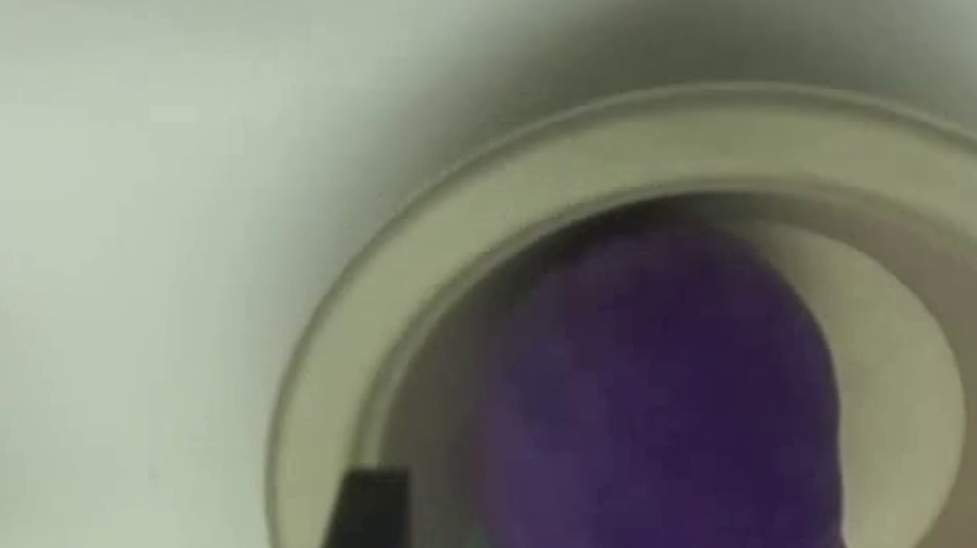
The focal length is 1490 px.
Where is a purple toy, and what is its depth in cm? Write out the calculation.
Pixel: (663, 396)
Endpoints: (481, 487), (838, 472)
Apparent size = √((838 - 481)² + (487 - 472)²) = 357 px
Real size ≈ 5.5 cm
Distance = focal length × real size / apparent size = 1490 × 5.5 / 357 = 23.0 cm
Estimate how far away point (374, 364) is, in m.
0.231
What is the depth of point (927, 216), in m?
0.215
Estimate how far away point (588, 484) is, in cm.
21.8
